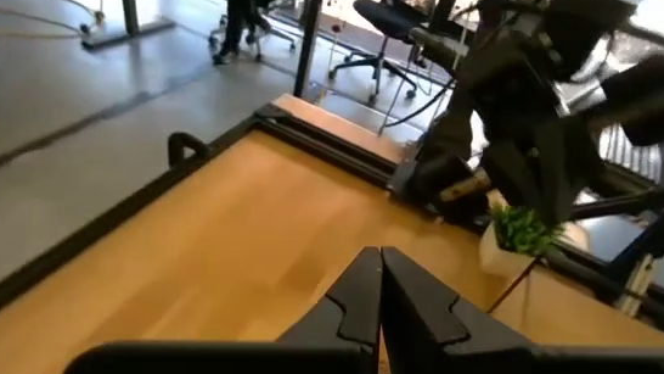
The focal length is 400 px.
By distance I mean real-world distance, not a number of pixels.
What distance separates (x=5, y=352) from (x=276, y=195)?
1.329 ft

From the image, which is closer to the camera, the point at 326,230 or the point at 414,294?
the point at 414,294

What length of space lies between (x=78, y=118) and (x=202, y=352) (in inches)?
95.60

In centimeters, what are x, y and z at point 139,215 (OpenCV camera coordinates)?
(-28.8, 4.2, 59.2)

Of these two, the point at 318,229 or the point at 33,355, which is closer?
the point at 33,355

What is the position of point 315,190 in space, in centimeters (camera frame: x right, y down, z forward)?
(-3.0, 0.7, 72.9)

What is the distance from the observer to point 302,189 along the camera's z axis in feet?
2.37

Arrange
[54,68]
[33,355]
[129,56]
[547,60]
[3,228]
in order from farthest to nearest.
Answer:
[129,56] > [54,68] > [3,228] > [33,355] > [547,60]

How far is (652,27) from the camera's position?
103.38 inches

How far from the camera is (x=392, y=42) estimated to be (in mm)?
3031

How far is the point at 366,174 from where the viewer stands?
0.78 metres

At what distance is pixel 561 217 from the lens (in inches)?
9.67

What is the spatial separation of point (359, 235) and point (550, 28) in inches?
16.79

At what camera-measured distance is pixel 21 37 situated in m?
2.55

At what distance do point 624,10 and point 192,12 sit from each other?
371.4 centimetres

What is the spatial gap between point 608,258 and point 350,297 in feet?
2.75

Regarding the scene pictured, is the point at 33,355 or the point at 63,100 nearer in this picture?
the point at 33,355

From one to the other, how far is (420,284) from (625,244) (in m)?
0.87

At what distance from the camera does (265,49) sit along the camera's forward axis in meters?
3.15

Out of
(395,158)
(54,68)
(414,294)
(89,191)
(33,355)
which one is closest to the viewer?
(414,294)

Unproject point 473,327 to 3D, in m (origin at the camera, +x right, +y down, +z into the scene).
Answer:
(0.023, 0.022, 0.062)

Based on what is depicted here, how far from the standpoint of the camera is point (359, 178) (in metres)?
0.78

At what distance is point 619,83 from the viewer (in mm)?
259
